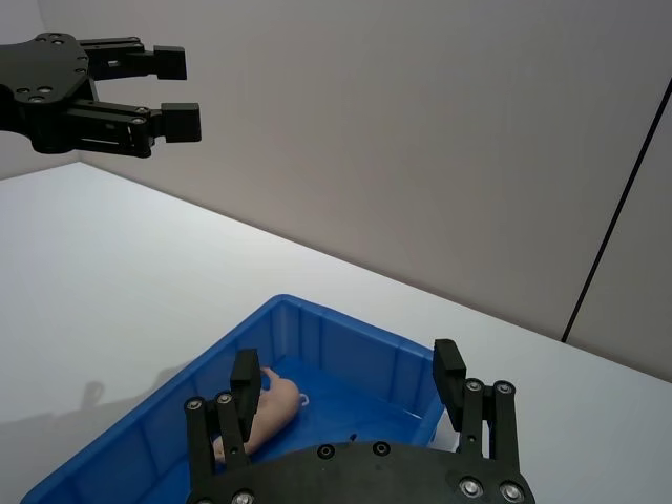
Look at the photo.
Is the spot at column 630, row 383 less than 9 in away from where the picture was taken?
nope

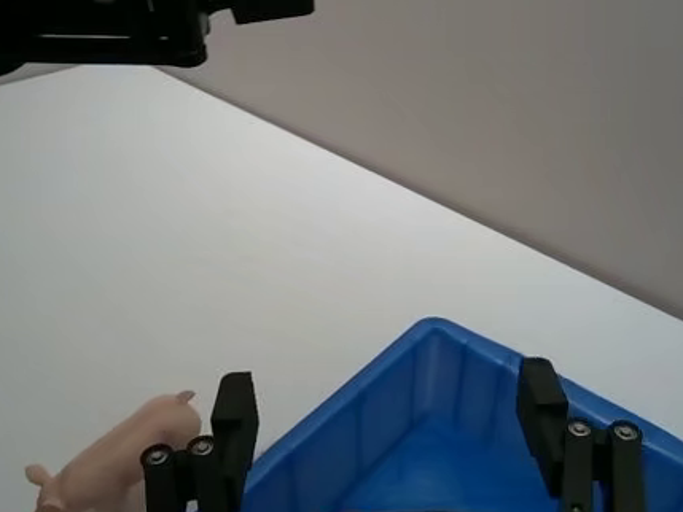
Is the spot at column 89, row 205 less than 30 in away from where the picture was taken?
yep

